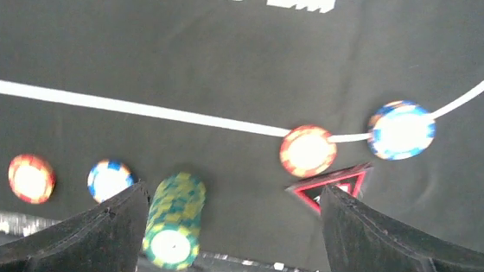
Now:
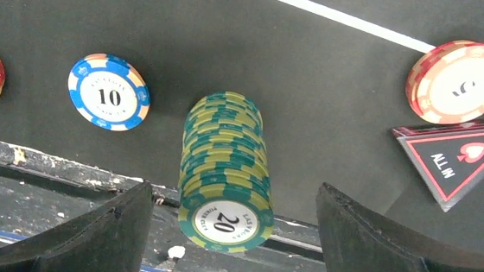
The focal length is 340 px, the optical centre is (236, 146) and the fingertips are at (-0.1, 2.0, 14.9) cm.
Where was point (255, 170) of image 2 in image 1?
[184, 214]
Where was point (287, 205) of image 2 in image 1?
[239, 247]
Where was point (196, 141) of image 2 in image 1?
[154, 203]
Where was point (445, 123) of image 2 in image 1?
[309, 175]
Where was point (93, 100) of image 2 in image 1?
[101, 187]
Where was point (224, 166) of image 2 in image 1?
[165, 213]
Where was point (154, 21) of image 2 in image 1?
[135, 140]
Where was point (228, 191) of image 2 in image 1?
[164, 227]
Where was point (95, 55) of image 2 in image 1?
[102, 161]
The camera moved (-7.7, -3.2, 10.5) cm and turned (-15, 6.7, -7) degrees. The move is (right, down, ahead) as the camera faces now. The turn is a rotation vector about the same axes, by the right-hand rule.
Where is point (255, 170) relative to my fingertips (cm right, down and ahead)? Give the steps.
In image 1: (184, 214)
Lens distortion: small
Corrected for the turn = (184, 214) rotated by (15, -6.7, 7) degrees = (141, 115)
Disparity in x = 141 - 255 = -114 px
Pixels from centre = 141 - 236 = -95 px
Depth = (focal length * move right - pixels from centre * move ahead) / disparity = (340 * (-7.7) - (-95) * 10.5) / (-114) = (-2618 - (-997.5)) / (-114) = -1620.5 / (-114) = 14.2 cm
Right of the camera = (x - centre x) * depth / focal length = (255 - 236) * 14.2 / 340 = 0.8 cm
Down from the camera = (y - centre y) * depth / focal length = (170 - 146) * 14.2 / 340 = 1.0 cm
From the fingertips = (right, down, depth) - fingertips = (0.8, 1.0, 14.2) - (-0.1, 2.0, 14.9) = (0.9, -1.0, -0.7) cm
Between the fingers? maybe
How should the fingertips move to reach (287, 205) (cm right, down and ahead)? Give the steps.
In image 1: (239, 247)
Lens distortion: small
Corrected for the turn = (239, 247) rotated by (15, -6.7, 7) degrees = (193, 153)
Disparity in x = 193 - 287 = -94 px
Pixels from centre = 193 - 236 = -43 px
Depth = (focal length * move right - pixels from centre * move ahead) / disparity = (340 * (-7.7) - (-43) * 10.5) / (-94) = (-2618 - (-451.5)) / (-94) = -2166.5 / (-94) = 23.0 cm
Right of the camera = (x - centre x) * depth / focal length = (287 - 236) * 23.0 / 340 = 3.5 cm
Down from the camera = (y - centre y) * depth / focal length = (205 - 146) * 23.0 / 340 = 4.0 cm
From the fingertips = (right, down, depth) - fingertips = (3.5, 4.0, 23.0) - (-0.1, 2.0, 14.9) = (3.6, 2.0, 8.1) cm
Between the fingers? no
